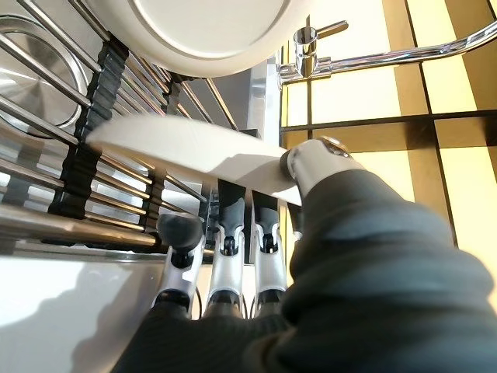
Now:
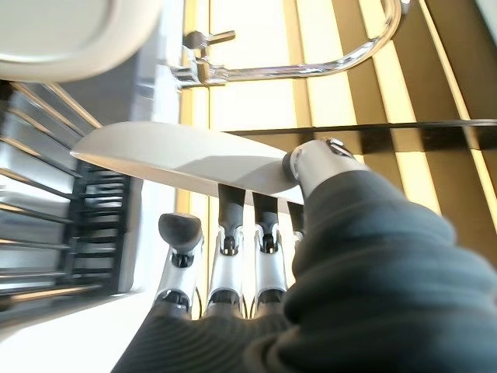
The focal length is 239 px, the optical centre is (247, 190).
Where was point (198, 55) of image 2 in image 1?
[306, 50]
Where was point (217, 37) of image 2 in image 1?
[327, 29]
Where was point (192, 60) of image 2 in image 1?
[299, 55]
